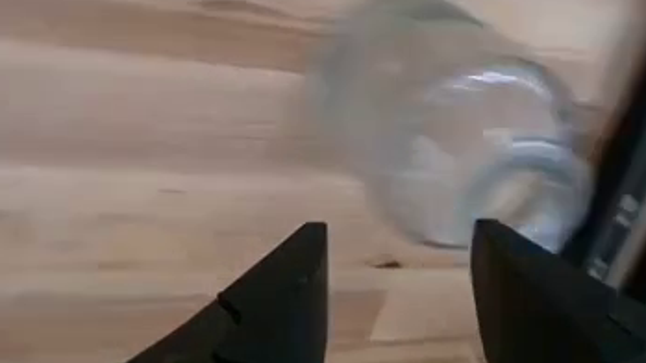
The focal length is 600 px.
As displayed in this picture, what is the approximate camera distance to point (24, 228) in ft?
0.721

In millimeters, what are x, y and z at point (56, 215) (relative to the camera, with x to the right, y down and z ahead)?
(-95, 12, 220)

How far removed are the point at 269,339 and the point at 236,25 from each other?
0.153 meters

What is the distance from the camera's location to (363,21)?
8.28 inches

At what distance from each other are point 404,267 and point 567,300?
0.209 metres

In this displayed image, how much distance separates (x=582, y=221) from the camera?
286 mm

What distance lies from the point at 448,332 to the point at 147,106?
0.193 meters

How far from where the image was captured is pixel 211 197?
233 mm

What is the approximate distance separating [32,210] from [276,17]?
0.360 ft

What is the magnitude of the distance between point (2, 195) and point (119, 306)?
6.6 cm

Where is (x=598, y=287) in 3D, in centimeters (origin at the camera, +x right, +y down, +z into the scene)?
(3.5, 1.4, 7.6)

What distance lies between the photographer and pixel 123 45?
0.636 feet

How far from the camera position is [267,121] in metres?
0.221

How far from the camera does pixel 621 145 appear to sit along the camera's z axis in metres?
0.266

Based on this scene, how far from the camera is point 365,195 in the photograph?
0.251 m

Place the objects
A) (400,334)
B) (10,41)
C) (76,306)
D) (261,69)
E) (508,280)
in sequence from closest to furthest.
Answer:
(508,280) < (10,41) < (261,69) < (76,306) < (400,334)

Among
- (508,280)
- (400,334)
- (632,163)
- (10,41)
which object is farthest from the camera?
(400,334)

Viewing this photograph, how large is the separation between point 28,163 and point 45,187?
0.036 ft

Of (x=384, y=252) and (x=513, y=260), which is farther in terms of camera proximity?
(x=384, y=252)

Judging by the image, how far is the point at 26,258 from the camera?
22.6 cm

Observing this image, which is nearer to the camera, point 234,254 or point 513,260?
point 513,260

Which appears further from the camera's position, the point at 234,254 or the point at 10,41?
the point at 234,254

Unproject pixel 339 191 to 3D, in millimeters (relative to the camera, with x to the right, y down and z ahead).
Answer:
(7, 4, 247)
